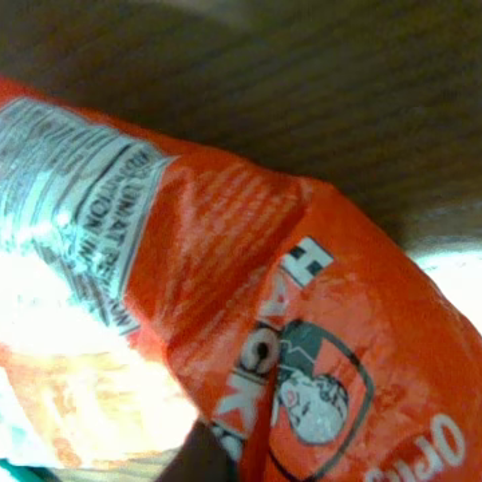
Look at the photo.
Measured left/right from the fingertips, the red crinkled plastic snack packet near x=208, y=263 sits 1.2 cm to the left.
